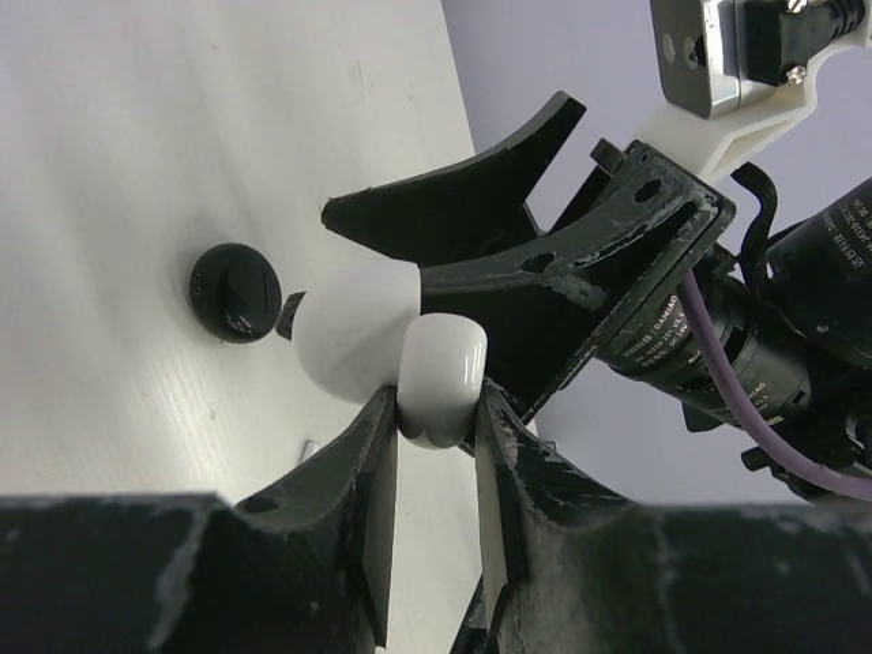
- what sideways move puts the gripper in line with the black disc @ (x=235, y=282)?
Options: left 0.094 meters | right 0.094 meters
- left 0.094 meters
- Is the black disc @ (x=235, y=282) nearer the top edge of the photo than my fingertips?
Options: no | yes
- yes
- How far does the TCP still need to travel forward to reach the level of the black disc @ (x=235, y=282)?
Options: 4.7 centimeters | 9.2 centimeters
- 9.2 centimeters
